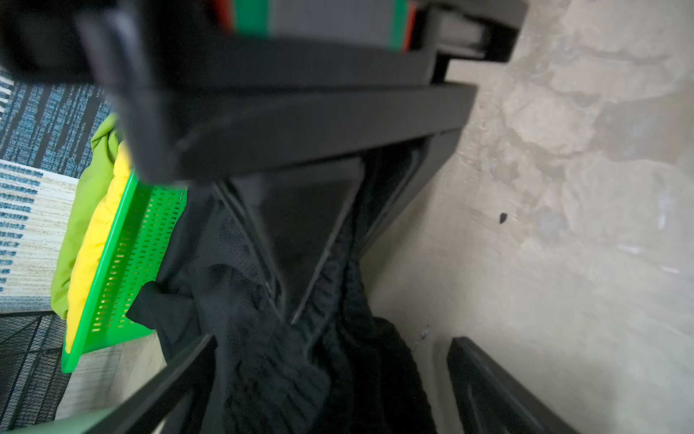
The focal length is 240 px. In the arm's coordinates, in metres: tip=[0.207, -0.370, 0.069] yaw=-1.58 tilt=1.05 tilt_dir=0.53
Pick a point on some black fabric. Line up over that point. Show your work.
Black fabric: at (324, 374)
Where the gripper would land: (340, 349)
Error right in the picture ≈ 0.007 m, after correcting for the viewing angle (in raw pixels, the point is left of the landing spot)
Error up in the picture ≈ -0.005 m
Picture right, in the arm's axes = (cos(yaw), sin(yaw)) = (cos(-1.58), sin(-1.58)) = (-0.009, -1.000)
Picture up, in the arm's axes = (-sin(yaw), cos(yaw)) = (1.000, -0.009)
Move = error right · picture right + error up · picture up = 0.007 · (-0.009, -1.000) + (-0.005) · (1.000, -0.009) = (-0.005, -0.007) m
Target = tip + move = (0.207, -0.370) + (-0.005, -0.007) = (0.202, -0.377) m
Length of the move = √((-0.005)² + (-0.007)²) = 0.009 m
Already lined up (within 0.02 m)? 0.009 < 0.02, so yes
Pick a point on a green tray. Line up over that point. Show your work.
Green tray: at (150, 208)
Where the gripper would land: (340, 349)
Error right in the picture ≈ -0.307 m
Error up in the picture ≈ 0.131 m
Picture right, in the arm's axes = (cos(yaw), sin(yaw)) = (cos(-1.58), sin(-1.58)) = (-0.009, -1.000)
Picture up, in the arm's axes = (-sin(yaw), cos(yaw)) = (1.000, -0.009)
Move = error right · picture right + error up · picture up = -0.307 · (-0.009, -1.000) + 0.131 · (1.000, -0.009) = (0.134, 0.306) m
Target = tip + move = (0.207, -0.370) + (0.134, 0.306) = (0.341, -0.064) m
Length of the move = √(0.134² + 0.306²) = 0.334 m
Already lined up (within 0.02 m)? 0.334 ≥ 0.02, so no
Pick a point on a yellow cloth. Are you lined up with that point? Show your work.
Yellow cloth: at (88, 259)
Where the gripper would land: (340, 349)
Error right in the picture ≈ -0.350 m
Error up in the picture ≈ 0.069 m
Picture right, in the arm's axes = (cos(yaw), sin(yaw)) = (cos(-1.58), sin(-1.58)) = (-0.009, -1.000)
Picture up, in the arm's axes = (-sin(yaw), cos(yaw)) = (1.000, -0.009)
Move = error right · picture right + error up · picture up = -0.350 · (-0.009, -1.000) + 0.069 · (1.000, -0.009) = (0.072, 0.349) m
Target = tip + move = (0.207, -0.370) + (0.072, 0.349) = (0.279, -0.021) m
Length of the move = √(0.072² + 0.349²) = 0.356 m
Lined up (within 0.02 m)? 0.356 ≥ 0.02, so no
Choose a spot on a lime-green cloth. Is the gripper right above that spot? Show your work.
Lime-green cloth: at (97, 175)
Where the gripper would land: (340, 349)
Error right in the picture ≈ -0.378 m
Error up in the picture ≈ 0.180 m
Picture right, in the arm's axes = (cos(yaw), sin(yaw)) = (cos(-1.58), sin(-1.58)) = (-0.009, -1.000)
Picture up, in the arm's axes = (-sin(yaw), cos(yaw)) = (1.000, -0.009)
Move = error right · picture right + error up · picture up = -0.378 · (-0.009, -1.000) + 0.180 · (1.000, -0.009) = (0.183, 0.376) m
Target = tip + move = (0.207, -0.370) + (0.183, 0.376) = (0.390, 0.006) m
Length of the move = √(0.183² + 0.376²) = 0.418 m
Lined up (within 0.02 m)? 0.418 ≥ 0.02, so no
